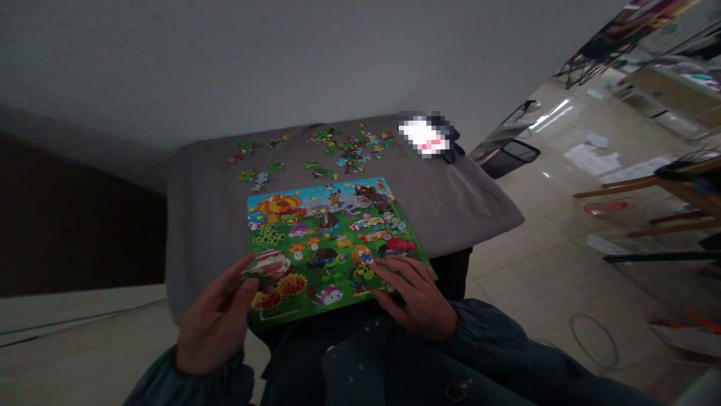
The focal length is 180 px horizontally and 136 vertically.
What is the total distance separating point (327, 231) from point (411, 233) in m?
0.16

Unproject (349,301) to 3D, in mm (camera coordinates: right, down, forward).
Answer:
(-26, 206, 285)

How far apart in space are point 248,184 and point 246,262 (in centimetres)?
26.1

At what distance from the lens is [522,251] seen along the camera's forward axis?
1124 mm

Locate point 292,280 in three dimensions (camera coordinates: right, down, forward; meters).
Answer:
(-0.121, 0.167, 0.298)

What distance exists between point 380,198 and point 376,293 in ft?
0.77

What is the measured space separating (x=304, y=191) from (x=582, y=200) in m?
2.17

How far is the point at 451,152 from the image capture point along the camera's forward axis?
0.48 m

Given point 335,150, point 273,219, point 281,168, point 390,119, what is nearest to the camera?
point 273,219

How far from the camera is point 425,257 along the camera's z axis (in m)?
0.33

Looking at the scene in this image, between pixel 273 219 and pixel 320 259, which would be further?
pixel 273 219

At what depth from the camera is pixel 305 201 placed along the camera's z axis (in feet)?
1.25

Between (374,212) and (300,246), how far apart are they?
16.6 cm

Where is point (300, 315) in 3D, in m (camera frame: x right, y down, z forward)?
(-0.099, 0.224, 0.273)

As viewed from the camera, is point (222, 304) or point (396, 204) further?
point (396, 204)

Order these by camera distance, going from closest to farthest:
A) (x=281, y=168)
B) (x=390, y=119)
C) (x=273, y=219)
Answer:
(x=273, y=219), (x=281, y=168), (x=390, y=119)

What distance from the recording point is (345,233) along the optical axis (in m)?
0.35

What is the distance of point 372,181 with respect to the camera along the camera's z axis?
422 mm

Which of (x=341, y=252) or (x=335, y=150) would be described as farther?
(x=335, y=150)

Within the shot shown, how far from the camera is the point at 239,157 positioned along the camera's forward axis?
0.42 meters

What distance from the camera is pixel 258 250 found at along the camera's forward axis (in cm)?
31.9

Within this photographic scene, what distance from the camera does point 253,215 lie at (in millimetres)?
353

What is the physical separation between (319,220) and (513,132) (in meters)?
1.60
